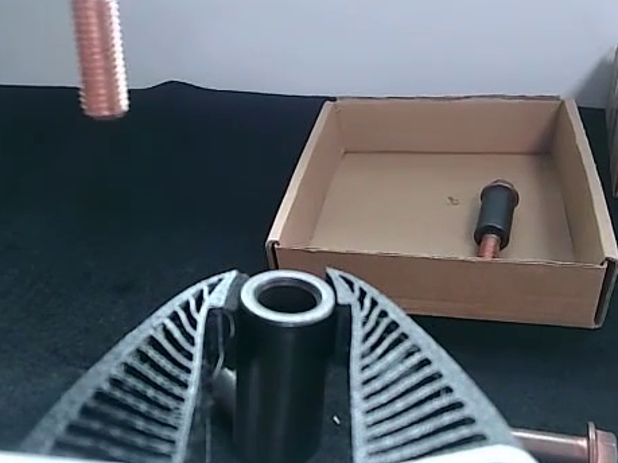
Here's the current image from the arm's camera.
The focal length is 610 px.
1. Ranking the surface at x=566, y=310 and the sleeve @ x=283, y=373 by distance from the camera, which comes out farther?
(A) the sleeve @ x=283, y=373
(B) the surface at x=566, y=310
(B)
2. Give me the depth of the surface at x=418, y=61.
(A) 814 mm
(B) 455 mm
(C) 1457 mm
(B)
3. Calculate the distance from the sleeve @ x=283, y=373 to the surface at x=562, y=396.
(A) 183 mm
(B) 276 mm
(A)
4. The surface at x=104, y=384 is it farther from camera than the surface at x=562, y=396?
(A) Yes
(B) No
(B)
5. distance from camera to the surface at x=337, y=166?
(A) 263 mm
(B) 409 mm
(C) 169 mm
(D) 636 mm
(B)
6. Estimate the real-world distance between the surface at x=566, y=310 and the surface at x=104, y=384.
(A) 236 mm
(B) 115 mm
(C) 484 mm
(A)
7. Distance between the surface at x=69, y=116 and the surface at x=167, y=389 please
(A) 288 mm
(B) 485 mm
(B)
